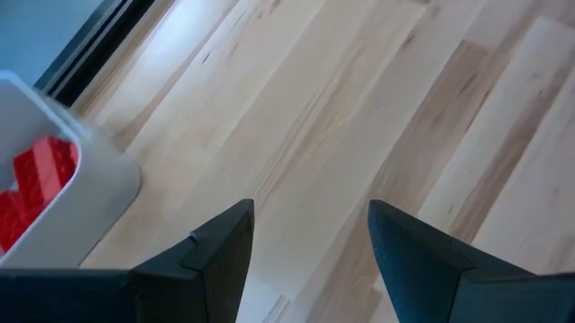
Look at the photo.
Prompt: Check if pixel (470, 144) is closer to camera than pixel (389, 287). Return JSON.
Response: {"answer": false}

Prompt: In this photo, does pixel (517, 112) lie less than 60 cm from the point the shot was taken from? Return JSON.
Response: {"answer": true}

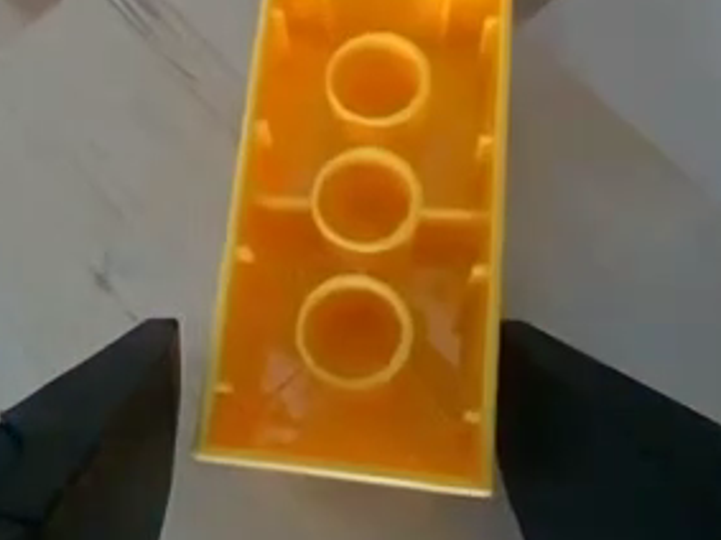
Prompt: Check if pixel (143, 233) is closer to camera than pixel (266, 464). Return JSON.
Response: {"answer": false}

Prompt: In this photo, does pixel (436, 525) lie less than 20 cm from the point the shot was taken from? Return JSON.
Response: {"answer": true}

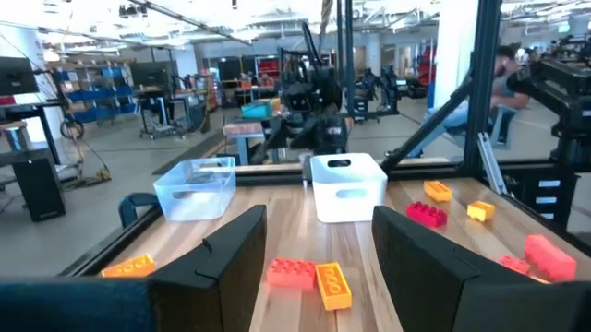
Prompt: In this photo, does pixel (212, 124) lie less than 1000 cm from the point the shot was taken from? Return JSON.
Response: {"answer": true}

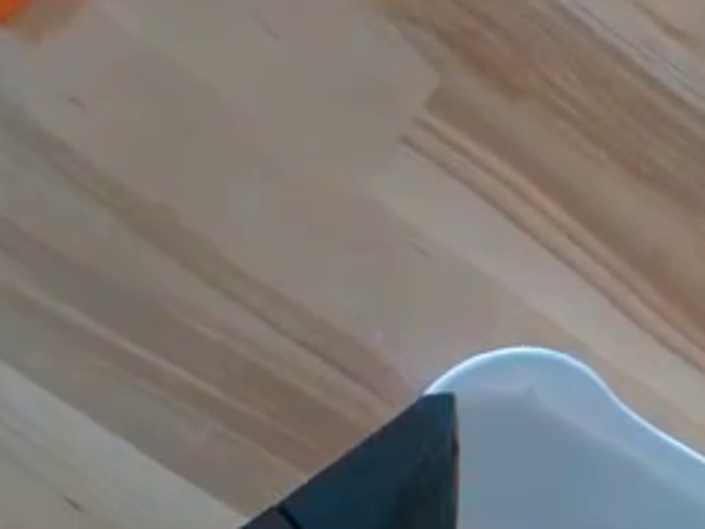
Prompt: In this photo, does pixel (290, 230) lie less than 17 cm from the point the shot was taken from? Return JSON.
Response: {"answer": false}

